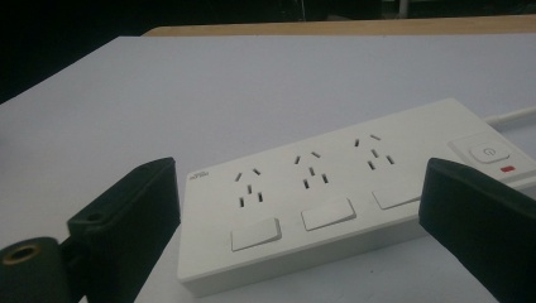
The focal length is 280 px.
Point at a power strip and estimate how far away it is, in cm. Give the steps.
Pixel: (307, 203)
Edge pixels: (180, 240), (513, 145)
Size in the image = √((513 - 180)² + (240 - 145)²) = 346 px
Actual size ≈ 20.8 cm
Distance = focal length × actual size / size in the image = 280 × 20.8 / 346 = 16.8 cm
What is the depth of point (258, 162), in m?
0.205
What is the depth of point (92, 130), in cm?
34.7
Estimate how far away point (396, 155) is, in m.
0.178
